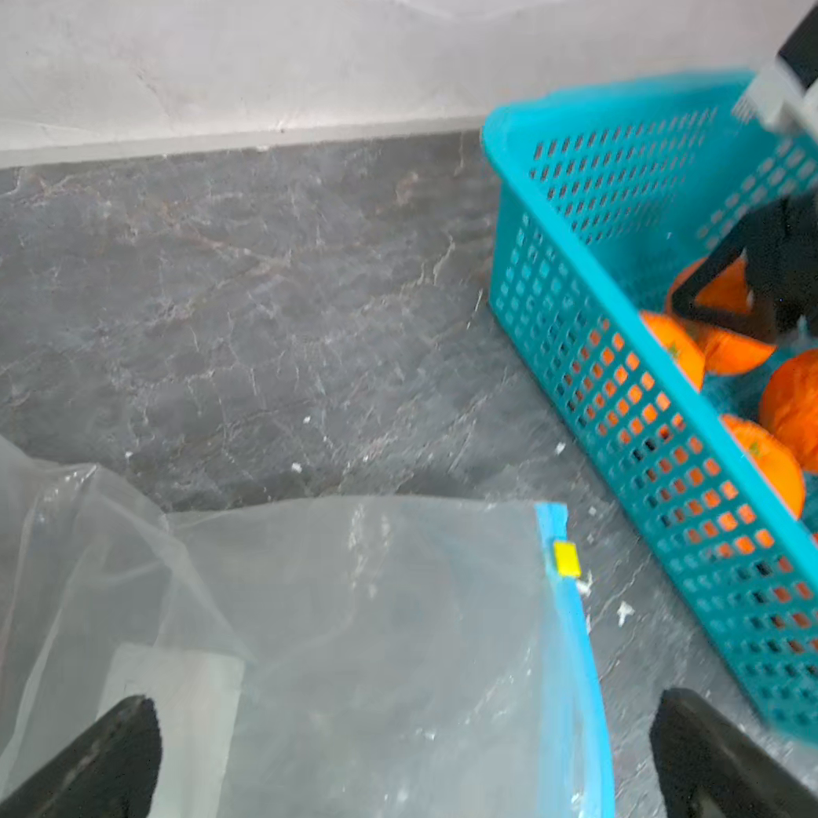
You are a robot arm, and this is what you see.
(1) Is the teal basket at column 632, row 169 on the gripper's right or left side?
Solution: right
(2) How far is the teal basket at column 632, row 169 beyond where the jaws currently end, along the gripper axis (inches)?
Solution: 12.5
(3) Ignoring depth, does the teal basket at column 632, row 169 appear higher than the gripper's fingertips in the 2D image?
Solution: yes
